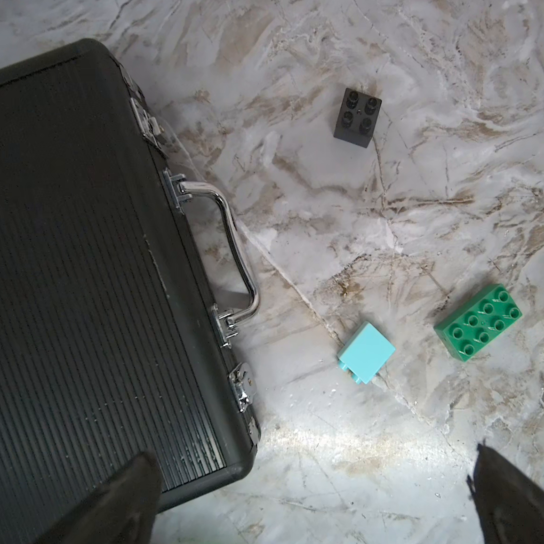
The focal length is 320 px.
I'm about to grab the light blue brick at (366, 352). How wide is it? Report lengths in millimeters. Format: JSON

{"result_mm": 34}

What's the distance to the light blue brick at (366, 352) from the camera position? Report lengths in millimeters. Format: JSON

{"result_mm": 266}

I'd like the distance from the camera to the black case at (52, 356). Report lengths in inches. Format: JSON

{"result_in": 8.2}

